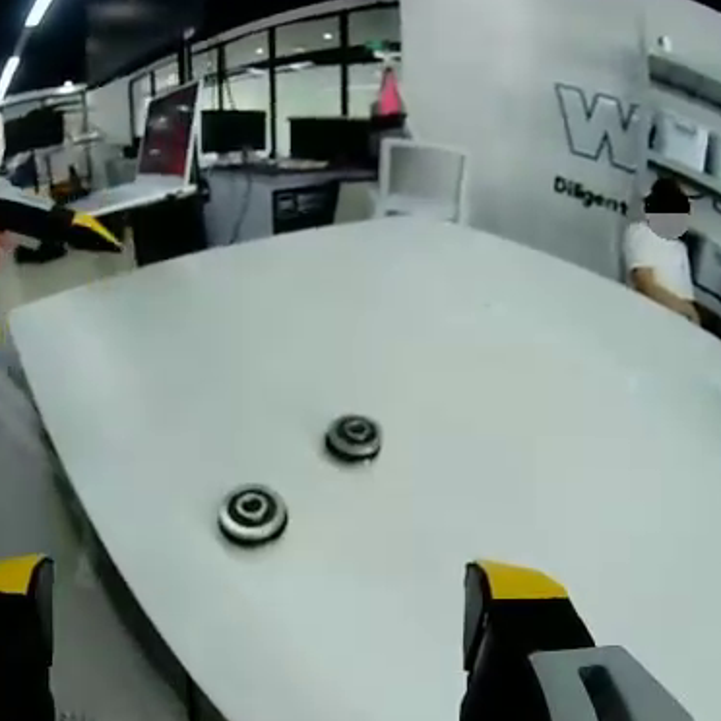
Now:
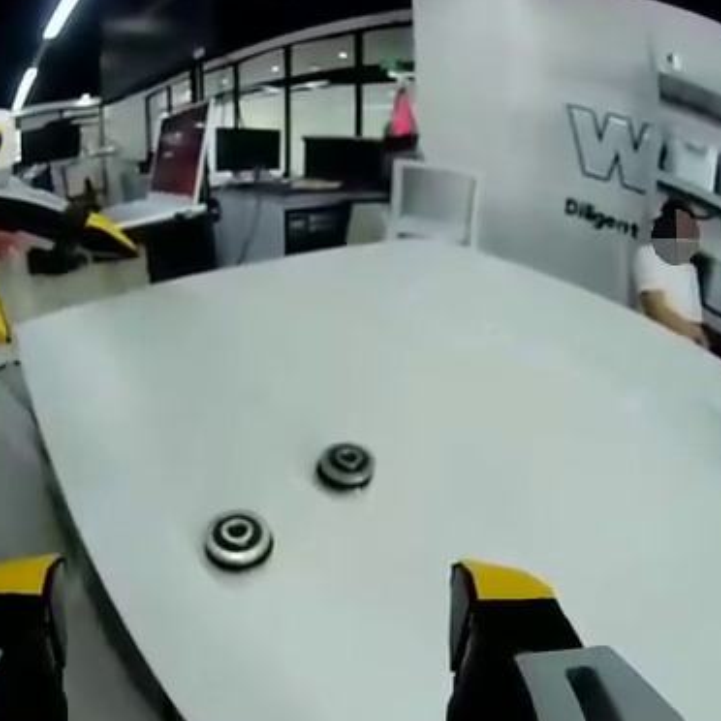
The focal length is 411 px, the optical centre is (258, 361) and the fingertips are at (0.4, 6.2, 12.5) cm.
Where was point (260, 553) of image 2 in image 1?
[275, 528]
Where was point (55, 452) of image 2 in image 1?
[58, 438]
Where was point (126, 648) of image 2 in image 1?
[143, 629]
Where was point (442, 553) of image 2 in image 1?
[454, 525]
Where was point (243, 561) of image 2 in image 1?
[258, 536]
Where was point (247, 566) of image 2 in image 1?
[262, 542]
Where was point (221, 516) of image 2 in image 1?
[235, 492]
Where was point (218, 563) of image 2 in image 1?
[232, 538]
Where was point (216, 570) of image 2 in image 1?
[230, 546]
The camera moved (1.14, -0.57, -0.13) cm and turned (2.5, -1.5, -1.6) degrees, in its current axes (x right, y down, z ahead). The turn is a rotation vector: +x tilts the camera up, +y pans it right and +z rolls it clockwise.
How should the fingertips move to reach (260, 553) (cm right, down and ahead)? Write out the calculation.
In image 1: (275, 528)
Lens distortion: noticeable, but triangulation still works here
With the camera's turn undone = (275, 528) rotated by (-2.5, 1.5, 1.6) degrees = (281, 550)
Shift in x = 281 − 260 = 21 px
Pixels from centre = 281 − 258 = 23 px
Depth = (focal length × move right − pixels from centre × move ahead) ÷ shift = (411 × 1.14 − 23 × (-0.13)) ÷ 21 = (468.54 − (-2.99)) ÷ 21 = 471.53 ÷ 21 = 22.5 cm
Right of the camera ≈ 0.1 cm
Down from the camera ≈ 11.4 cm
Offset = (right, down, depth) − fingertips = (0.1, 11.4, 22.5) − (0.4, 6.2, 12.5) = (-0.3, 5.2, 10.0) cm
Between the fingers? no
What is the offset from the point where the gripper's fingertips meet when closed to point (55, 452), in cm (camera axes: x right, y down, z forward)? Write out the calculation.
In image 1: (58, 438)
Lens distortion: too large to triangulate
Estimated depth ≈ 32.2 cm
Right of the camera ≈ -17.8 cm
Down from the camera ≈ 7.9 cm
Offset = (right, down, depth) − fingertips = (-17.8, 7.9, 32.2) − (0.4, 6.2, 12.5) = (-18.2, 1.7, 19.7) cm
Between the fingers? no
